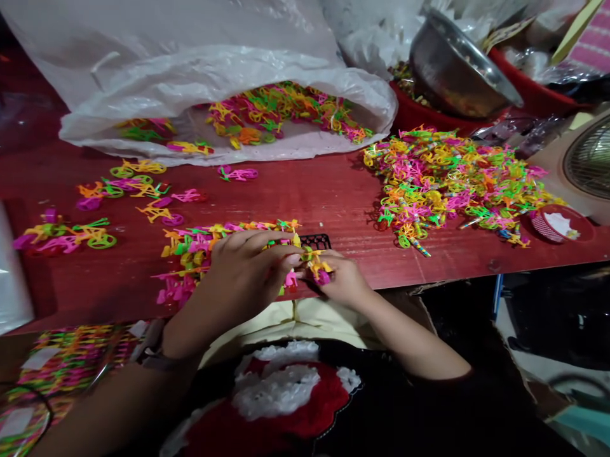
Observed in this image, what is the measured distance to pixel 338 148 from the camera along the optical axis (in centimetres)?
51.4

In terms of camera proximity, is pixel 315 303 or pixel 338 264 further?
pixel 315 303

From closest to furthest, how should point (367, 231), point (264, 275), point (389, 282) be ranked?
point (264, 275)
point (389, 282)
point (367, 231)

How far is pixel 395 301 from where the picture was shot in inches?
26.94

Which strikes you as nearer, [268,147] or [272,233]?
[272,233]

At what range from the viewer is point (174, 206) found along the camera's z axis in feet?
1.417

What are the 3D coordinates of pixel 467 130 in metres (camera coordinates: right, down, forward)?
(0.472, -0.378, 0.499)

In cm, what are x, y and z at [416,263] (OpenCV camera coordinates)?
(22.7, 9.4, 36.8)

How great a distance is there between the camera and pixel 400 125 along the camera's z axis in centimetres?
56.5

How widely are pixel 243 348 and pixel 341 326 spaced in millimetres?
182

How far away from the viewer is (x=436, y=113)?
44.2 cm

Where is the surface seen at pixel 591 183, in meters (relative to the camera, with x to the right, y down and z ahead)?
(0.750, -0.158, 0.390)

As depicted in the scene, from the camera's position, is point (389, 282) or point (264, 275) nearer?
point (264, 275)

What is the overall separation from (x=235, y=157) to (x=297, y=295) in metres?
0.411

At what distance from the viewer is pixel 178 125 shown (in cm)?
54.9

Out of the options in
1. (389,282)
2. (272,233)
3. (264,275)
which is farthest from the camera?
(389,282)

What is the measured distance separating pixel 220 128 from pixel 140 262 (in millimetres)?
418

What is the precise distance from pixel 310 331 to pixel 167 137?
0.625 metres

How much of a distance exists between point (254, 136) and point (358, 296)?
1.723ft

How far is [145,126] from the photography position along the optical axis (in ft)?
1.626

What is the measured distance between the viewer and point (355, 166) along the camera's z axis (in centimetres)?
49.4

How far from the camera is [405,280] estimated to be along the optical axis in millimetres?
348

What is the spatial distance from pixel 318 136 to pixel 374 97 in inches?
6.84
